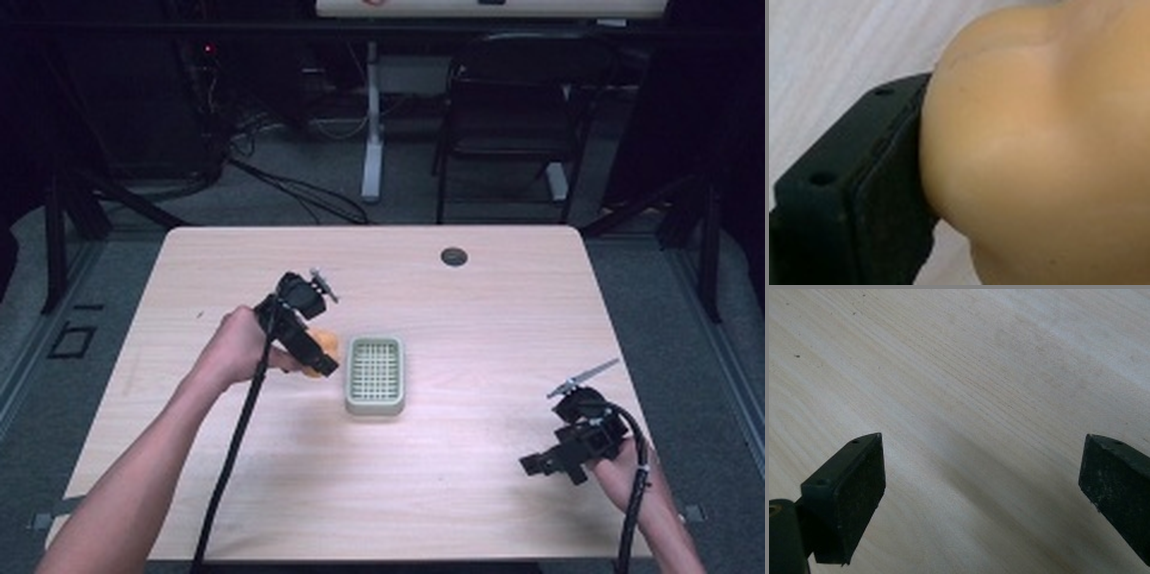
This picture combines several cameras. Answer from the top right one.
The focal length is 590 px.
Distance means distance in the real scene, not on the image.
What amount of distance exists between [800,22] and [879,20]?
2.5cm

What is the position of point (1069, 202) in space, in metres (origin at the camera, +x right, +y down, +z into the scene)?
(0.014, 0.008, 0.074)

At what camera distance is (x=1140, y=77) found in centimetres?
6.6

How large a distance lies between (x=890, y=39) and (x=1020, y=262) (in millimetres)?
136

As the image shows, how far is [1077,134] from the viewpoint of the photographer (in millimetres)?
72

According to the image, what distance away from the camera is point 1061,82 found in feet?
0.247

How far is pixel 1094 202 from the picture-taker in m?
0.073

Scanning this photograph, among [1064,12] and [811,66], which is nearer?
[1064,12]

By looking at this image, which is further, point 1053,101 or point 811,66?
point 811,66

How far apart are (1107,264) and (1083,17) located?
33 millimetres

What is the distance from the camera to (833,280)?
0.252 feet

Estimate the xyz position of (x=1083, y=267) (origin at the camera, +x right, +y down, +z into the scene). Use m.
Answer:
(0.017, 0.017, 0.078)

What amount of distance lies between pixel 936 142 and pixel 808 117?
5.30 inches

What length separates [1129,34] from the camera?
68 millimetres

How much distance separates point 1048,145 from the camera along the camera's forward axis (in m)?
0.074

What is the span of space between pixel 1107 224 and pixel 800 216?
37 millimetres

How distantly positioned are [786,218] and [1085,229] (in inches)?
1.42

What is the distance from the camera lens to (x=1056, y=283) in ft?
0.267

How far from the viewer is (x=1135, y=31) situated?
0.068m

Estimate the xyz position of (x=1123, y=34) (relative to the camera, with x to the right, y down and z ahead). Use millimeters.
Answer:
(20, -13, 69)
